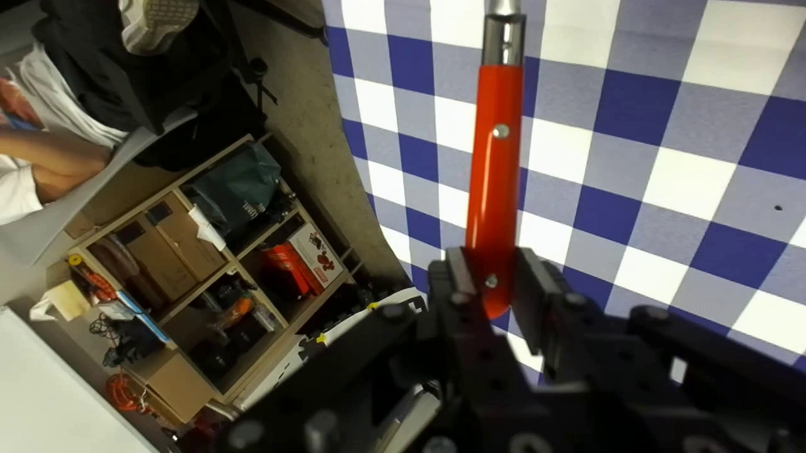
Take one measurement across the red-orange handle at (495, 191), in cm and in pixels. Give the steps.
Physical size ≈ 1.6 cm
Edge pixels: (469, 190), (517, 192)
Size in the image = √((517 - 469)² + (192 - 190)²) = 48 px
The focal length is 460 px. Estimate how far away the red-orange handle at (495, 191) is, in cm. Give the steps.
Distance = focal length × physical size / size in the image = 460 × 1.6 / 48 = 15.3 cm
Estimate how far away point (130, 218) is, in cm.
164.3
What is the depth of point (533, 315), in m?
0.14
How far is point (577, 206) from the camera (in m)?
0.35
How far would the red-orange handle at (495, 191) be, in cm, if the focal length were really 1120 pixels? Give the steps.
Distance = focal length × physical size / size in the image = 1120 × 1.6 / 48 = 37.3 cm
